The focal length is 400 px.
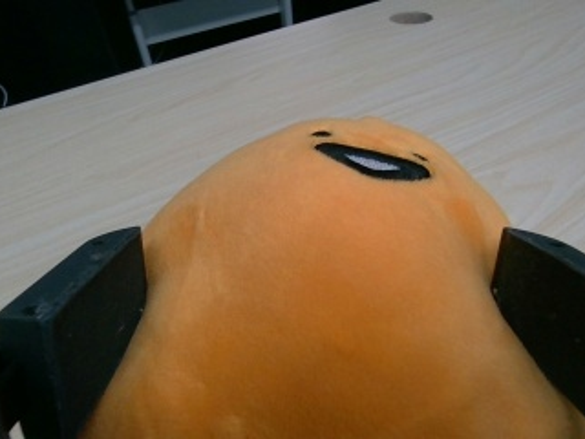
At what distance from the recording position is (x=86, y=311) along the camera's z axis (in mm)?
68

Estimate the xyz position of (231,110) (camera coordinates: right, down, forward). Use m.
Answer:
(-0.052, -0.092, 0.333)

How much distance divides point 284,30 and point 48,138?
292mm

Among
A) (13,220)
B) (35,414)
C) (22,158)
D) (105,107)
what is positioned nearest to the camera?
(35,414)

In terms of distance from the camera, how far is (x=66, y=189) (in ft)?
0.88

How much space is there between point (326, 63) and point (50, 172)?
0.26 meters

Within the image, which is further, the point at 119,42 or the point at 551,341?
the point at 119,42

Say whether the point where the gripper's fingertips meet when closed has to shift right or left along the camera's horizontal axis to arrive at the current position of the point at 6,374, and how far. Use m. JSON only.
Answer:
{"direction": "left", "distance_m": 0.049}

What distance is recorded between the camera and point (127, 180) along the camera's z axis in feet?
0.89

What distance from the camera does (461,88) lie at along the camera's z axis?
0.33m

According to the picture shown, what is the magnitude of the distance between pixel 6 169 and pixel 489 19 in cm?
49.7

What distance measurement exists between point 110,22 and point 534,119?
1656mm

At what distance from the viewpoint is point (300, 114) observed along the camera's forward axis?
0.32 m

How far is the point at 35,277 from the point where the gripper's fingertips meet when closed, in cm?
17.7

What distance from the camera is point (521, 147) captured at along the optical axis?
262 mm

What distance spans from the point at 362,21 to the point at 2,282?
1.477ft

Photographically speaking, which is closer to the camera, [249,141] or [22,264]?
[22,264]

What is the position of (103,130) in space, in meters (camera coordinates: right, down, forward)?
(-0.158, -0.074, 0.327)

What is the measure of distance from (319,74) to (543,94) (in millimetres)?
185

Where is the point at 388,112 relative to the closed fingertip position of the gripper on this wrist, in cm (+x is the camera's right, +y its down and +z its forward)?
(6.7, -9.1, 19.6)

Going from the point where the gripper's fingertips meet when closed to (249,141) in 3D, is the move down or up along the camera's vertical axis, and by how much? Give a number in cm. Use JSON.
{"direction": "up", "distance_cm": 6.5}

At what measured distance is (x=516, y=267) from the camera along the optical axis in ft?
0.30

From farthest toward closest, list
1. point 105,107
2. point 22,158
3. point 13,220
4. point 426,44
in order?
point 426,44 > point 105,107 > point 22,158 > point 13,220

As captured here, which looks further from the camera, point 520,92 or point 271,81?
point 271,81

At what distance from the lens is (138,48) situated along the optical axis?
1.77 m

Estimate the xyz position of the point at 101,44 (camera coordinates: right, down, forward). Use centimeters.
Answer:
(-69.5, -63.5, 141.8)

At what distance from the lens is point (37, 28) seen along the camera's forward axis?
53.12 inches
